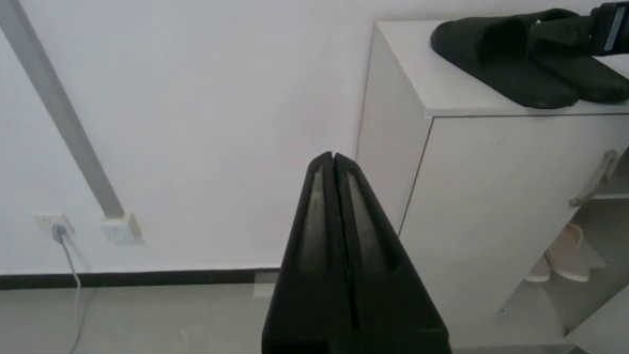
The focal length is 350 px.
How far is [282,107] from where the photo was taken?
567mm

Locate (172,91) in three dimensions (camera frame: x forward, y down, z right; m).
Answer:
(0.535, -0.132, -0.219)

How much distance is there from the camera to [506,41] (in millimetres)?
365

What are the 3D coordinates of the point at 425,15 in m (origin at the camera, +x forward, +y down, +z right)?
(0.488, -0.222, 0.152)

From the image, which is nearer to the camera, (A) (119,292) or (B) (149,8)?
(B) (149,8)

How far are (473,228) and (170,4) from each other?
1.554ft

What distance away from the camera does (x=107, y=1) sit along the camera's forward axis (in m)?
0.45

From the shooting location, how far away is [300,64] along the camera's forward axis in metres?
0.52

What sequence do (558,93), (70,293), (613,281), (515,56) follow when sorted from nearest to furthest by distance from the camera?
1. (558,93)
2. (515,56)
3. (613,281)
4. (70,293)

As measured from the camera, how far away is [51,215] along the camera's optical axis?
0.70m

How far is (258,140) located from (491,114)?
0.39 m

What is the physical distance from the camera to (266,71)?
1.725ft

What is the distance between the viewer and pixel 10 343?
0.78 meters

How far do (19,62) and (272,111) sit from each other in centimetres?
36.8

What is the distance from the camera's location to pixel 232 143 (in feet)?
1.99

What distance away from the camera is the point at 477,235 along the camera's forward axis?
42.7 centimetres

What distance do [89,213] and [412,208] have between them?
2.138ft

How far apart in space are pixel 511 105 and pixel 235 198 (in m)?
0.52

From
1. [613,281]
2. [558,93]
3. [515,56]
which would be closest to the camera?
[558,93]

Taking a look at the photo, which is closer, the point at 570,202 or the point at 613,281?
the point at 570,202

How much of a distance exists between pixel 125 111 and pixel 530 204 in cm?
58.0

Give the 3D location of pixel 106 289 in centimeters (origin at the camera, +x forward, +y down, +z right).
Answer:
(86.7, 28.4, -52.6)
